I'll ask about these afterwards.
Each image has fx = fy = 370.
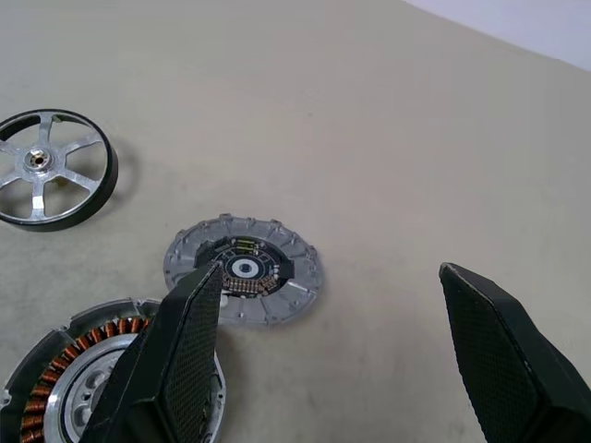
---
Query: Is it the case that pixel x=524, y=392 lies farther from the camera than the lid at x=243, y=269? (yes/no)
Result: no
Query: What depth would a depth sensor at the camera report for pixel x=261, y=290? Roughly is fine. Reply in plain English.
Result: It's roughly 20 cm from the lens.
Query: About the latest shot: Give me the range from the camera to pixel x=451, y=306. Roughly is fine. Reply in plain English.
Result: I'd say 10 cm.
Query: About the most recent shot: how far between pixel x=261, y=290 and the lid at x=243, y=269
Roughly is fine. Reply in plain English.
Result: The distance is about 2 cm.
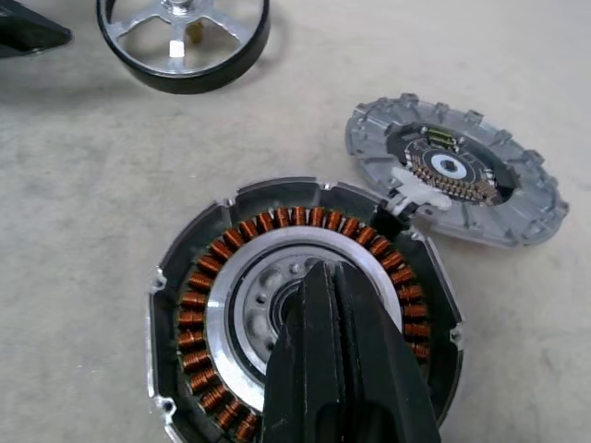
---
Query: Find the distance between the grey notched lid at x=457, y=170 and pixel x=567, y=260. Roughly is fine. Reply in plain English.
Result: The distance is about 6 cm.
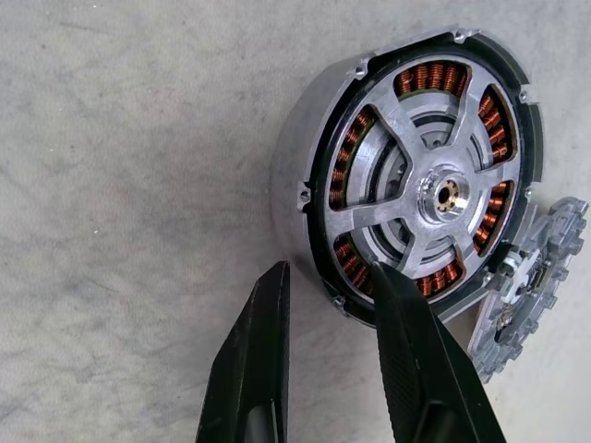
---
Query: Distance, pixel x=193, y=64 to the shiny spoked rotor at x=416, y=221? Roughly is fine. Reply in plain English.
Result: Approximately 8 cm.
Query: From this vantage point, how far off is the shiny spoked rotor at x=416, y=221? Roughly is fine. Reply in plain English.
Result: About 11 cm from the camera.
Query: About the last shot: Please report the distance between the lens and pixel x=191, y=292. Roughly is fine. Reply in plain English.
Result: The depth is 11 cm.
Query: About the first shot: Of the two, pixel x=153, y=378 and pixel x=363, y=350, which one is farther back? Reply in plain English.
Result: The farther one is pixel x=363, y=350.
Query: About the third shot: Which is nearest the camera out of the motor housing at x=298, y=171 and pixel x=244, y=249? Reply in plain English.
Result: The closer one is the motor housing at x=298, y=171.
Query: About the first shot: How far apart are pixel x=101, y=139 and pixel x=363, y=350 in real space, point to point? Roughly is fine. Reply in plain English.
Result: Around 21 cm, point to point.
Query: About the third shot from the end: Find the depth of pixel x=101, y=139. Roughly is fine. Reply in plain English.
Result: Close to 24 cm.
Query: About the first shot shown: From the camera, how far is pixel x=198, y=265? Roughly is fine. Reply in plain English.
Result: That's 21 cm.
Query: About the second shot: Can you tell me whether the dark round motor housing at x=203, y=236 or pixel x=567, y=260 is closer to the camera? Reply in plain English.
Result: Should be the dark round motor housing at x=203, y=236.
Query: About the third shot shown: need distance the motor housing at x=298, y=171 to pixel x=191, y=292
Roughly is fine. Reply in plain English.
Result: About 5 cm.
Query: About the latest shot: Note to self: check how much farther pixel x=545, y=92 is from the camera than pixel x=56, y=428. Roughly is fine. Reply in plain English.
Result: 8 cm.
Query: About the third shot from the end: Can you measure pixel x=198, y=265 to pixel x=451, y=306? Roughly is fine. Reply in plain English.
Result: Estimated: 15 cm.
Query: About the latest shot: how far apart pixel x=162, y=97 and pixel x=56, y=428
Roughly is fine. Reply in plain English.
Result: Approximately 10 cm.
